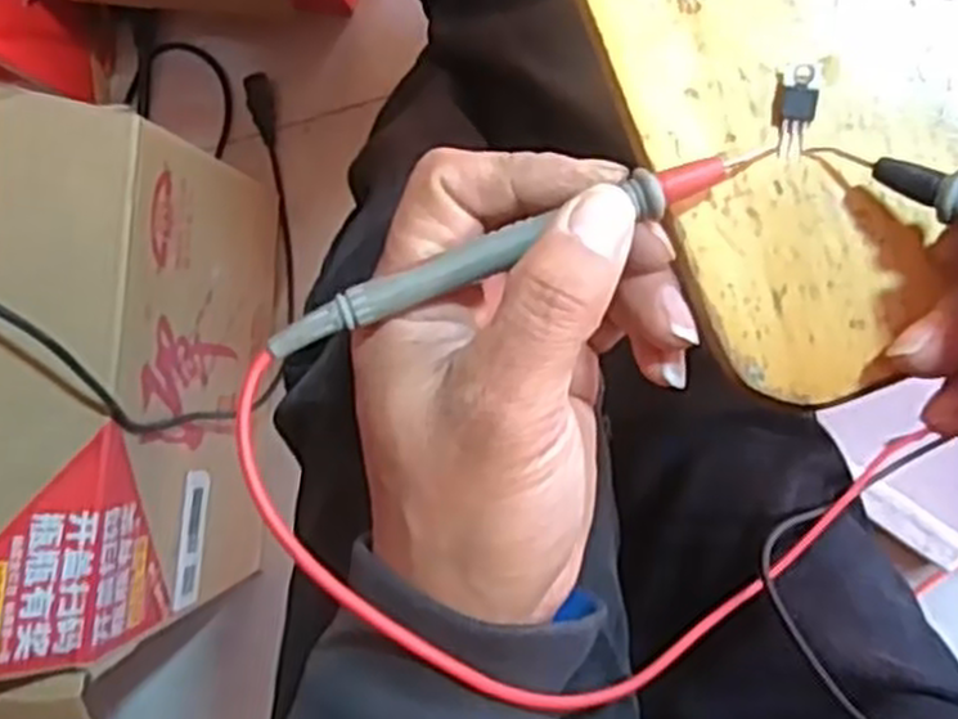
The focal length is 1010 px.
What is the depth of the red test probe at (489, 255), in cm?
26.9
